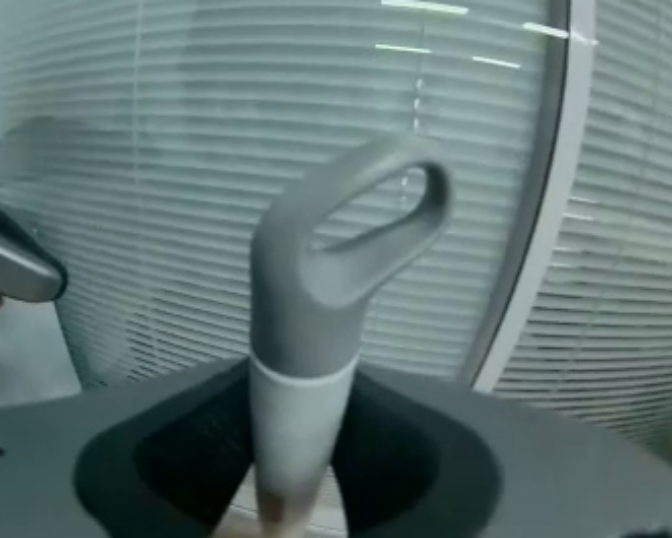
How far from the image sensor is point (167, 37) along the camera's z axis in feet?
0.91

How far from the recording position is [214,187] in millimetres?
366

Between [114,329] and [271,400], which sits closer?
[271,400]

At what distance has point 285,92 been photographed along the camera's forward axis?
307 millimetres

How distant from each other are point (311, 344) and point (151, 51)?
42.8cm

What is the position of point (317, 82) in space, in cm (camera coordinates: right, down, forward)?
(-1.7, -20.7, 30.0)

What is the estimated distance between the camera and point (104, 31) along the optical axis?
0.884ft

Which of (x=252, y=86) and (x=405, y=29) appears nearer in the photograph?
(x=405, y=29)

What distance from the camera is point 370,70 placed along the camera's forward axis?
29.1 cm

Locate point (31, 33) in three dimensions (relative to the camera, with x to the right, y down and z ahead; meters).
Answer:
(-0.503, -0.365, 0.260)

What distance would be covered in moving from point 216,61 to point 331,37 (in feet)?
0.47

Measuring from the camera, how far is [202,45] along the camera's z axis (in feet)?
0.93

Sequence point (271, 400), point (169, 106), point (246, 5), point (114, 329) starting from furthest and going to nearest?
point (114, 329) > point (169, 106) > point (246, 5) > point (271, 400)

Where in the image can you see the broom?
[323, 271]

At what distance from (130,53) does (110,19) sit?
69 millimetres

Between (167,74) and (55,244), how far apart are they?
39.6 centimetres

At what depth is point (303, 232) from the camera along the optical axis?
0.07 m

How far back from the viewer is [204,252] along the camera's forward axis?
41.0 cm
